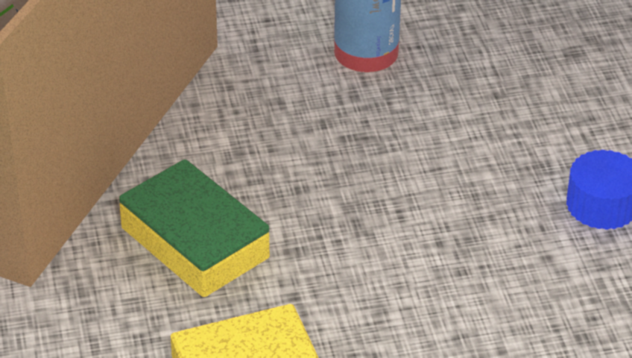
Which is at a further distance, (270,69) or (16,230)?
(270,69)

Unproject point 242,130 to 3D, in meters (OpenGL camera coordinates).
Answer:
(-0.057, 0.038, -1.511)

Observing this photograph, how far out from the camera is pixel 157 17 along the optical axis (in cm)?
145.6

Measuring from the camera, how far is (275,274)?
4.582 feet

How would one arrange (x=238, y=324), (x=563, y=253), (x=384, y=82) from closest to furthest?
(x=238, y=324)
(x=563, y=253)
(x=384, y=82)

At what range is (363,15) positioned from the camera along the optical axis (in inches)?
60.05

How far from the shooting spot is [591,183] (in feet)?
4.675

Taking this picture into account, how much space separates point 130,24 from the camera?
4.637 feet

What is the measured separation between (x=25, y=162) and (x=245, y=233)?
16.6 centimetres

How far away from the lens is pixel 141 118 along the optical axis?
148.4 centimetres

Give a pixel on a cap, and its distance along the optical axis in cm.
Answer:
[601, 189], 142.0 cm

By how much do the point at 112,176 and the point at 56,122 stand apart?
12.5cm

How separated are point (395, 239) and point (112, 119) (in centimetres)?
22.6

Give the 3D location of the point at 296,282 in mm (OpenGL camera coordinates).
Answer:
(-14, -74, -1391)

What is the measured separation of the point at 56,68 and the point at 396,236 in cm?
28.2

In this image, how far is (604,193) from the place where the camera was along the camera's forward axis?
55.78 inches

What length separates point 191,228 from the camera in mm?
1383

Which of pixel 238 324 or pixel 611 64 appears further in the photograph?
pixel 611 64
